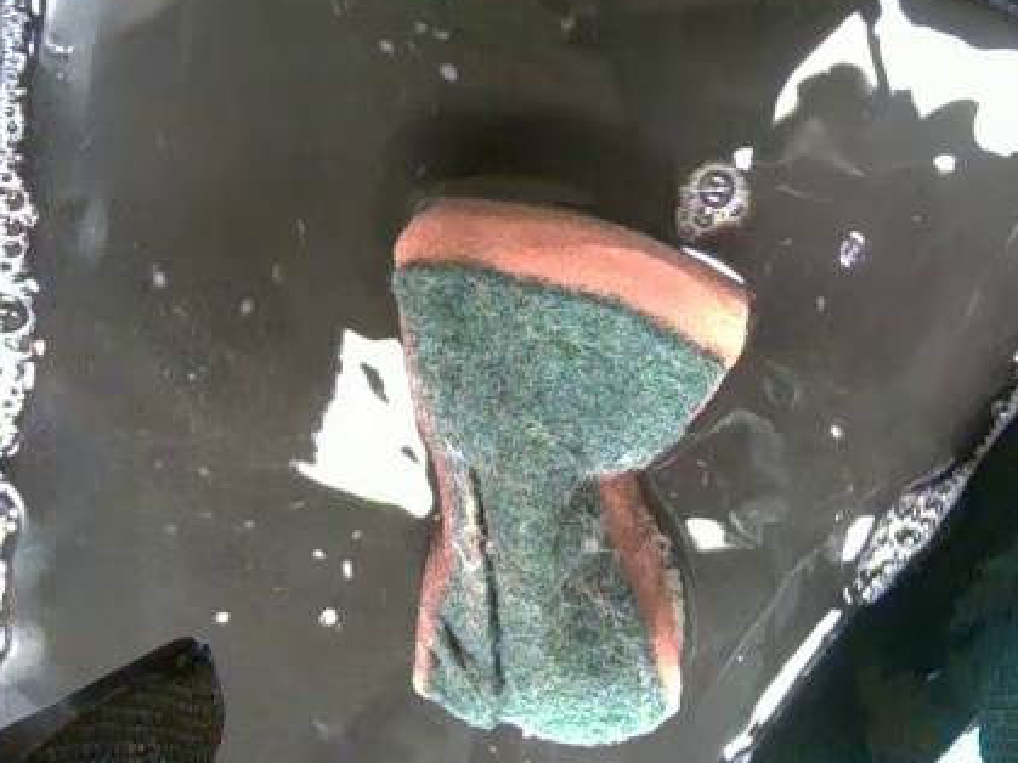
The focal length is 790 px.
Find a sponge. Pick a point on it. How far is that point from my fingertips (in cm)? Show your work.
Where the fingertips would meet: at (595, 685), depth ≈ 9.5 cm
Sponge: at (550, 501), depth ≈ 12.6 cm
Forward = object depth − fingertip depth = 12.6 − 9.5 = 3.1 cm
Right of the fingertips ≈ -0.7 cm
Down from the fingertips ≈ -1.9 cm
Straight-line distance = √(forward² + right² + down²) = √(3.1² + (-0.7)² + (-1.9)²) = 3.7 cm
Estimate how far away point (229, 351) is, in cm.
14.2
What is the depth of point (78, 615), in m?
0.17
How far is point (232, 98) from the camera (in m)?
0.12
